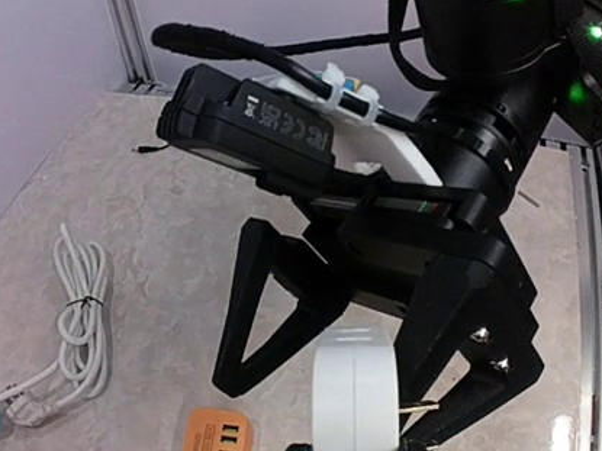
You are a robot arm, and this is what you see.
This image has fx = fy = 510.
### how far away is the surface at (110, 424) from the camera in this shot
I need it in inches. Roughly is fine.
17

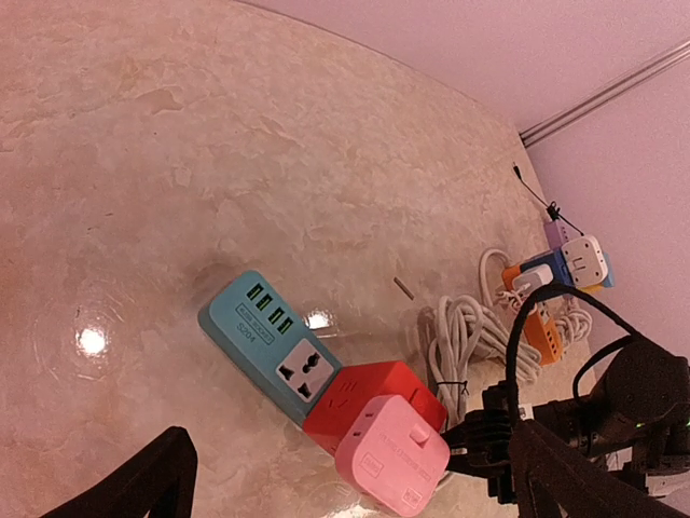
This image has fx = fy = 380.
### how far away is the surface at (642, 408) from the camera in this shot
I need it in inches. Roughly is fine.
7

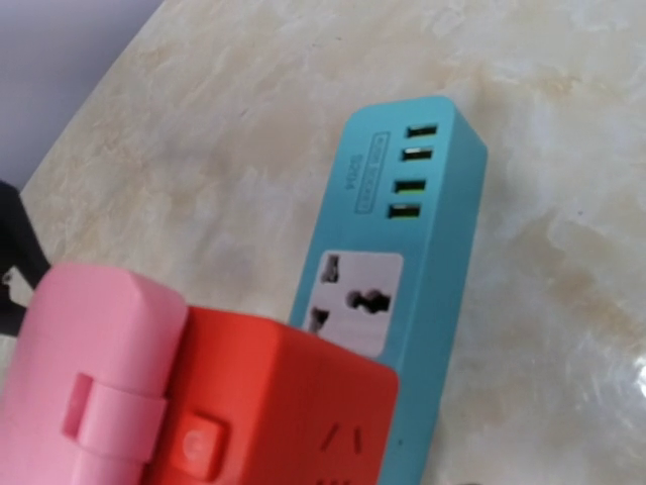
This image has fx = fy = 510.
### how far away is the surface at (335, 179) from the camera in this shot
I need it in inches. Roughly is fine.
8

